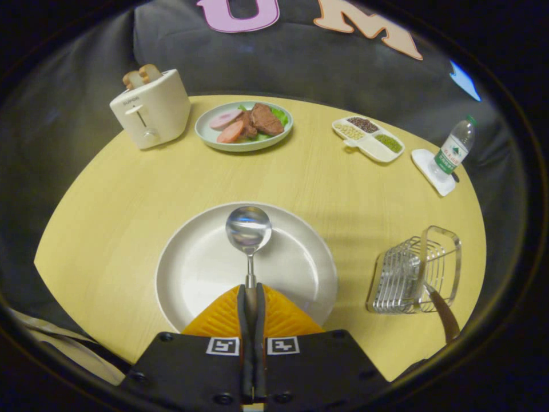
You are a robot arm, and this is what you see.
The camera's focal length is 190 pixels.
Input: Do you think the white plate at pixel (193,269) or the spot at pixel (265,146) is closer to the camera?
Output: white plate at pixel (193,269)
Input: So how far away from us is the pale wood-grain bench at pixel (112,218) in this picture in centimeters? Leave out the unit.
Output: 25.3
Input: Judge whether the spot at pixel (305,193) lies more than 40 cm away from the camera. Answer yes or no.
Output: no
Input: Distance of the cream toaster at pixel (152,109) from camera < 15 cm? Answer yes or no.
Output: no
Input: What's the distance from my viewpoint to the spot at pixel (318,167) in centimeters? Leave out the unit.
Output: 33.1
